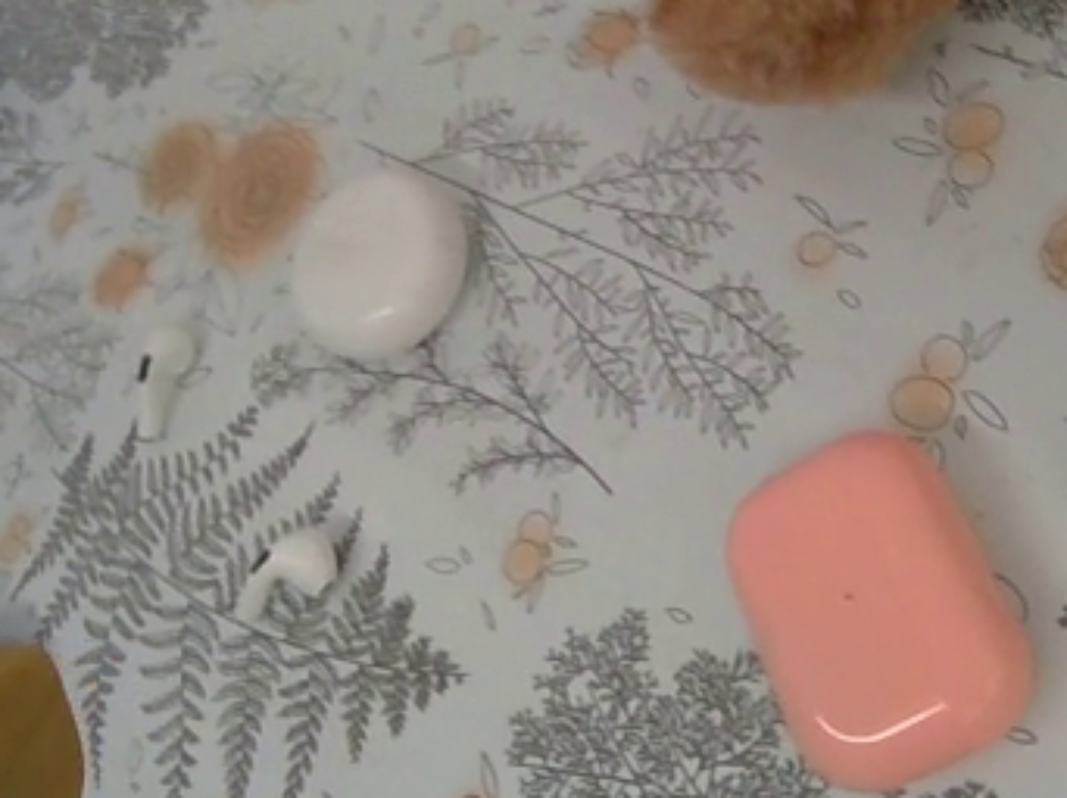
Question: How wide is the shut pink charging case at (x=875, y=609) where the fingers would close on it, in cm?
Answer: 4.3 cm

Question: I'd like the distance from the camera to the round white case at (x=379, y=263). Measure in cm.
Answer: 29.9 cm

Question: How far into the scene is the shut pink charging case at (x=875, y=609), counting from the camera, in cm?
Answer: 21.2 cm

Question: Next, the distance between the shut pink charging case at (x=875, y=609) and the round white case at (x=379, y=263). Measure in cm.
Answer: 15.1 cm

